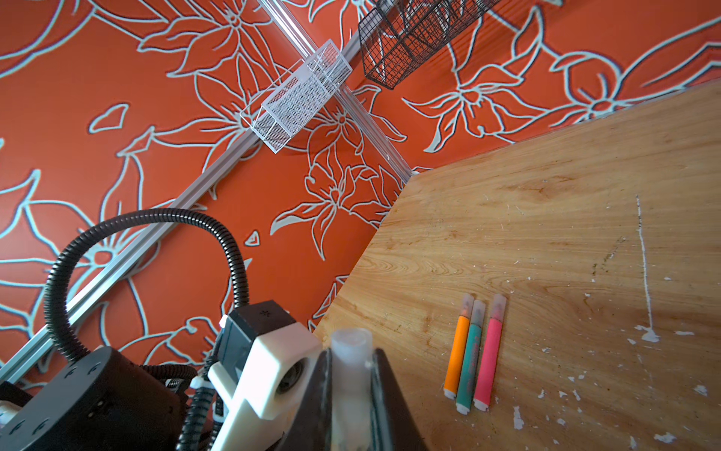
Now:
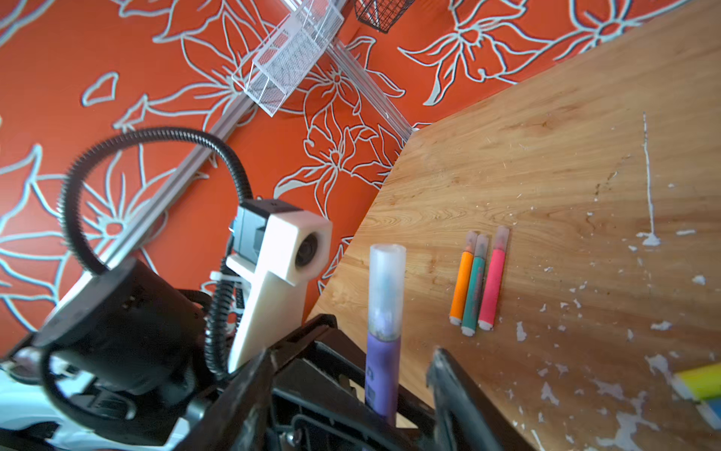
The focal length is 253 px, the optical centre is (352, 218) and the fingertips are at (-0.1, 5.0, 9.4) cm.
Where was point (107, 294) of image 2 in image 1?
[74, 403]
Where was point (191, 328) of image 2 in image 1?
[163, 429]
